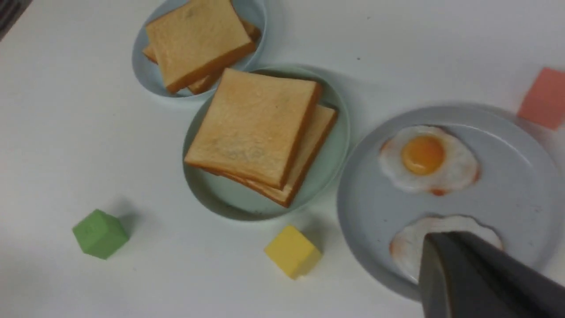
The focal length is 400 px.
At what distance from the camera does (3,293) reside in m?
0.46

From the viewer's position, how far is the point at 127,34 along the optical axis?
576 mm

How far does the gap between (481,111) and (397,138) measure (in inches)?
3.07

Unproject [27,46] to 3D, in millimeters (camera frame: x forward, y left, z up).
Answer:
(633, 415, 189)

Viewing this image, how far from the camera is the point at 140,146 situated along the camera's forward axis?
49.0cm

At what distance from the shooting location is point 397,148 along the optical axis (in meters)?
0.39

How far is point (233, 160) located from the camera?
398 mm

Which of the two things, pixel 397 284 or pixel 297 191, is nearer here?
pixel 397 284

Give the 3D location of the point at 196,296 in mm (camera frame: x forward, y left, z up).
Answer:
(393, 92, -127)

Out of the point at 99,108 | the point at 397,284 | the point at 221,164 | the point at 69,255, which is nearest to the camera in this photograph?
the point at 397,284

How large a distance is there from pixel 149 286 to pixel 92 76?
0.32 metres

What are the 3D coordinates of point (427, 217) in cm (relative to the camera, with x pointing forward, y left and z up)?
(35.4, -12.1, -4.5)

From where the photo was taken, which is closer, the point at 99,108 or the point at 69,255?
the point at 69,255

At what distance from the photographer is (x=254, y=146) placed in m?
0.40

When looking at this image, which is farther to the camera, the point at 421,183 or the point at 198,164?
the point at 198,164

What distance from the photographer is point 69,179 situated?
50.0cm

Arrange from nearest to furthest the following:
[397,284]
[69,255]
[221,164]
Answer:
[397,284] → [221,164] → [69,255]

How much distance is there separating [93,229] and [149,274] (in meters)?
0.07

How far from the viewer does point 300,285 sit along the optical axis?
0.37 meters

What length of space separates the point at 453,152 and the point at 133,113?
383 mm

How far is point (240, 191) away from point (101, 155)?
20.1 cm

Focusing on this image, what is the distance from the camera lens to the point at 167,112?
1.638 ft

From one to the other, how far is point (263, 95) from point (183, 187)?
14.0 centimetres
